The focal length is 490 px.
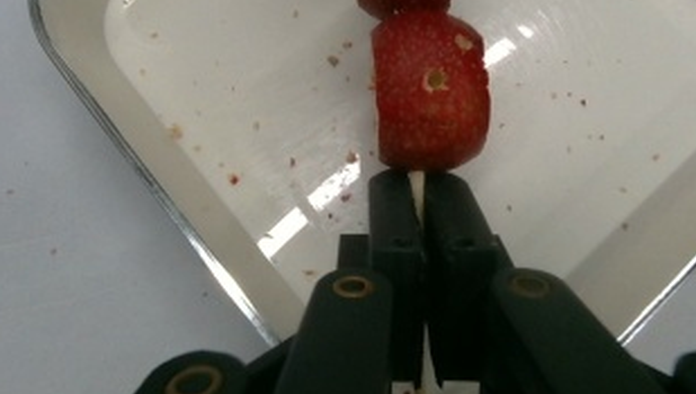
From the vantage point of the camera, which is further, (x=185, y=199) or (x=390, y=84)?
(x=185, y=199)

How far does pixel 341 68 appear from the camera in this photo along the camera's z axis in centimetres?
12.2

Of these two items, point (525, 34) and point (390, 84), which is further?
point (525, 34)

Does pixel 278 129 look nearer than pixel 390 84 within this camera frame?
No

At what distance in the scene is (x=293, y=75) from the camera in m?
0.121

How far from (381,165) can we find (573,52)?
60 millimetres

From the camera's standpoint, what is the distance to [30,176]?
0.117m

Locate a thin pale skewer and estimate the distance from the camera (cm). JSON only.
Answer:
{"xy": [420, 190], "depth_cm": 9.4}

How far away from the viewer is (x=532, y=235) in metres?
0.114

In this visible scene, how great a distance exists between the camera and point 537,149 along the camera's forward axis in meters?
0.119

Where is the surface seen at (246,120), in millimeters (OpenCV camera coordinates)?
(-24, -19, 119)

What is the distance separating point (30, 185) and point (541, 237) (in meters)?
0.121

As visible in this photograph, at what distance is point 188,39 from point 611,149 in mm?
110

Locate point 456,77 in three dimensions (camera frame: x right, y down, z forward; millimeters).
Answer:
(19, -21, 83)

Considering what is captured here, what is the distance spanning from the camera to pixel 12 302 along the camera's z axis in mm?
111

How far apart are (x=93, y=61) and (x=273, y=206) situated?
5.4cm

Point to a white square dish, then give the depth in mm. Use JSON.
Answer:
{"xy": [676, 93], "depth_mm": 124}

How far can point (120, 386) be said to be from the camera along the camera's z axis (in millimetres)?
107

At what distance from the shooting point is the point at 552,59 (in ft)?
0.408
